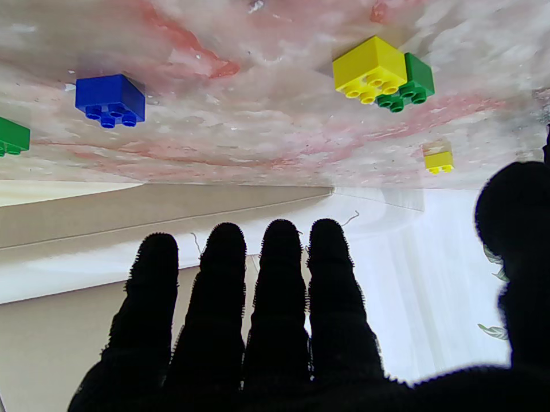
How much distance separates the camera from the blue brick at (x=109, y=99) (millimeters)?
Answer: roughly 196 millimeters
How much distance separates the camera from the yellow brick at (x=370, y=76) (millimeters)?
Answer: roughly 183 millimeters
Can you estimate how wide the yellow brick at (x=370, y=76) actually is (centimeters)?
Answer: roughly 4.2 centimeters
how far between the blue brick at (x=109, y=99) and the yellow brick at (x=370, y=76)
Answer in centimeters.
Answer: roughly 16.1 centimeters
